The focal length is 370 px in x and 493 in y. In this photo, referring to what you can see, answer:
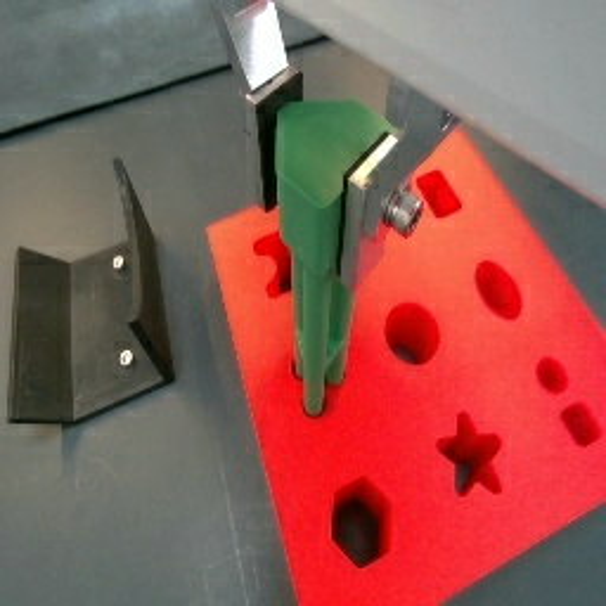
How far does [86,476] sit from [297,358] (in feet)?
0.556

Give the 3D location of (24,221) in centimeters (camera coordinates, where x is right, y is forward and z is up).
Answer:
(-26.8, 36.1, 6.0)

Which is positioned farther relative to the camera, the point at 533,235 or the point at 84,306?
the point at 84,306

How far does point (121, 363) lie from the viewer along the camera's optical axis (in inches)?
11.12

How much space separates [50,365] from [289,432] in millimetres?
191

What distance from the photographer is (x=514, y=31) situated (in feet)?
0.198

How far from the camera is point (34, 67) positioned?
1.352 feet

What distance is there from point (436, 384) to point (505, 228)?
11.7cm

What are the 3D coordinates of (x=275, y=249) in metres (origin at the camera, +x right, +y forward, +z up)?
(-0.016, 0.293, 0.032)

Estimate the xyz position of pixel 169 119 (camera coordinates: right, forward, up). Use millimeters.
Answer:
(-144, 417, 156)

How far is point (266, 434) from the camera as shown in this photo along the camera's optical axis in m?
0.218

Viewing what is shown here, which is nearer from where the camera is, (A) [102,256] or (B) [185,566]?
(B) [185,566]

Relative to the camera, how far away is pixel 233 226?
0.933ft

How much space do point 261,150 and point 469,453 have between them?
192mm

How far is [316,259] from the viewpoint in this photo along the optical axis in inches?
5.17

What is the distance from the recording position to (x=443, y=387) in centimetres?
22.7

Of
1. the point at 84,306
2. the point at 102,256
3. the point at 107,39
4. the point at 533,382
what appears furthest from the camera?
the point at 107,39

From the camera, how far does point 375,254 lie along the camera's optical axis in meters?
0.135

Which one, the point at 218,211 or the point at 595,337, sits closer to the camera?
the point at 595,337

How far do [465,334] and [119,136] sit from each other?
38.3cm

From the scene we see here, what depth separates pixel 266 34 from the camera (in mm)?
122

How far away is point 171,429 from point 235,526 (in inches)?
2.83

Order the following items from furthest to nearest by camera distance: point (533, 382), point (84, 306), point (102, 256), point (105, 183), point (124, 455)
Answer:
1. point (105, 183)
2. point (102, 256)
3. point (84, 306)
4. point (124, 455)
5. point (533, 382)
